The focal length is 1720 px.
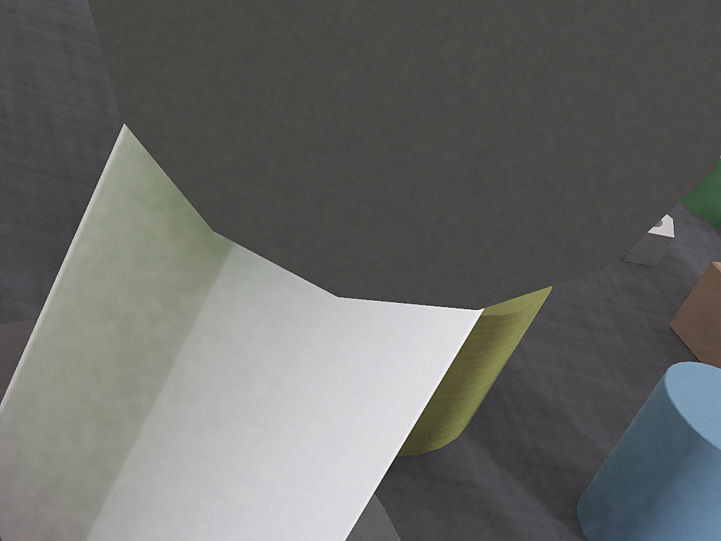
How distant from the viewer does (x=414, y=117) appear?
0.23m

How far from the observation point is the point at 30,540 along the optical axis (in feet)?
0.99

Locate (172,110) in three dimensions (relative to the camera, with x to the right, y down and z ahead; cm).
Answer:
(-2.6, -2.2, 24.0)

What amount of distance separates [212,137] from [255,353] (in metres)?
0.04

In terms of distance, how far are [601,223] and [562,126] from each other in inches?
0.59

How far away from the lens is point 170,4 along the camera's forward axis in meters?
0.23

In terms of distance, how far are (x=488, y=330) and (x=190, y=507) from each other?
15.6cm

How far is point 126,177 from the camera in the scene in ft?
0.92

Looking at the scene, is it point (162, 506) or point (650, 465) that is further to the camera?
point (650, 465)

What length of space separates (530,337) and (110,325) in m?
0.26

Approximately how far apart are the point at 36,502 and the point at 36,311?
133mm

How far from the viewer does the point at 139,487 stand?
28.8 cm

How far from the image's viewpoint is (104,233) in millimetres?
285

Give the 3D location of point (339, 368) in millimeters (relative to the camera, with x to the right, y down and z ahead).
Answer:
(-3, 16, 275)

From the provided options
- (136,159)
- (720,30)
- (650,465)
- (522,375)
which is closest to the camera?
(720,30)

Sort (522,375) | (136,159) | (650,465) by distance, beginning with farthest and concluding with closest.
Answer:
(522,375) > (650,465) > (136,159)

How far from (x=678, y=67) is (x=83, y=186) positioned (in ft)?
0.94

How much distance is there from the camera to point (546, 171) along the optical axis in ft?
0.77

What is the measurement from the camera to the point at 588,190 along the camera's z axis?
0.23m

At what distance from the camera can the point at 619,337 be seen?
1.821 ft

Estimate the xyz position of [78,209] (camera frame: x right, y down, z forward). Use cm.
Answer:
(-7.8, -1.7, 47.4)

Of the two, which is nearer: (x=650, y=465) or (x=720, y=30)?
(x=720, y=30)

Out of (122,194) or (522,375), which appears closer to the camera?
(122,194)
